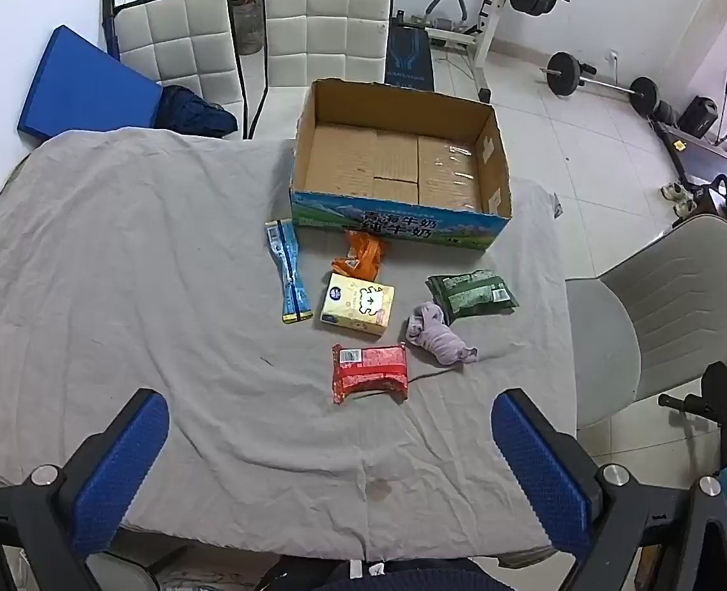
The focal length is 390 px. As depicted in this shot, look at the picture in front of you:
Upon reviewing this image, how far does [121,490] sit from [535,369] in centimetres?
60.2

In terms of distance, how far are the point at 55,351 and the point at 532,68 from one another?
282.8cm

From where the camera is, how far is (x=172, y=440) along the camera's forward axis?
46.4 cm

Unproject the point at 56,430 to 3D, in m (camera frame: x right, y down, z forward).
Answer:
(-0.450, 0.212, 0.426)

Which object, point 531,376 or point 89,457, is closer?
point 89,457

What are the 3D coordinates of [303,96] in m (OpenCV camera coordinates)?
(-0.191, -0.657, 1.169)

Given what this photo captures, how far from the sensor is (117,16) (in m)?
0.750

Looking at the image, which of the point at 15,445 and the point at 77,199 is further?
the point at 77,199

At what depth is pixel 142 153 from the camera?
635 millimetres

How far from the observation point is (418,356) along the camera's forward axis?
563mm

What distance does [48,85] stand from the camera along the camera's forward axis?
0.583 meters

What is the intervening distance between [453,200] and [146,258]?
52.8 cm

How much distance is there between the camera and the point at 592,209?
1693 millimetres

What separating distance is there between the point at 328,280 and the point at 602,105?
8.598 feet

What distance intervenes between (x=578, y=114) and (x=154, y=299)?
2496 millimetres

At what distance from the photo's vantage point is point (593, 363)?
0.905 meters

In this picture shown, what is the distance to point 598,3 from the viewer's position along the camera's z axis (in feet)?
5.250

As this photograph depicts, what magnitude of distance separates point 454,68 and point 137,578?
2.679 meters

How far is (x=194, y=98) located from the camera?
102.0 cm

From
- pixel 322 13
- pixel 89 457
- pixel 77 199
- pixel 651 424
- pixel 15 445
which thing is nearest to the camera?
pixel 89 457

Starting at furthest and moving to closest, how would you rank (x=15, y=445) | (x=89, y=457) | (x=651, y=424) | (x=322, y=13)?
1. (x=651, y=424)
2. (x=322, y=13)
3. (x=15, y=445)
4. (x=89, y=457)

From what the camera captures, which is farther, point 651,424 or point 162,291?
point 651,424

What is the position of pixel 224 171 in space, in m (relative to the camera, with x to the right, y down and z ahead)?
(-0.246, -0.221, 0.644)
